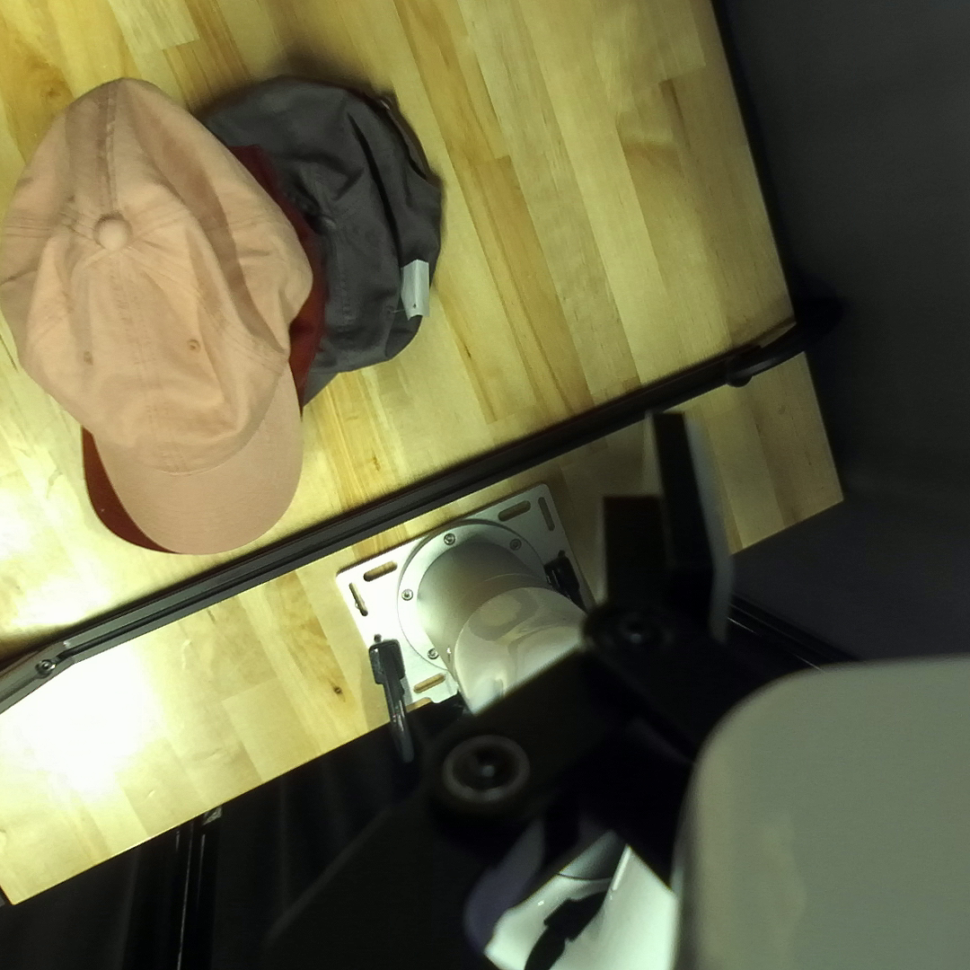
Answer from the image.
Question: Pick the item nearer the photo's left edge: the grey cap @ (336, 143) or the pink hat?
[1] the pink hat
[2] the grey cap
Answer: 1

Question: Stitching this image onto the left end of a panorama, would the pink hat sit nearer the stitch line than the far edge?
[1] no
[2] yes
Answer: 1

Question: To hide the grey cap @ (336, 143), which half of the photo should you cover, the left or right?
[1] right
[2] left
Answer: 2

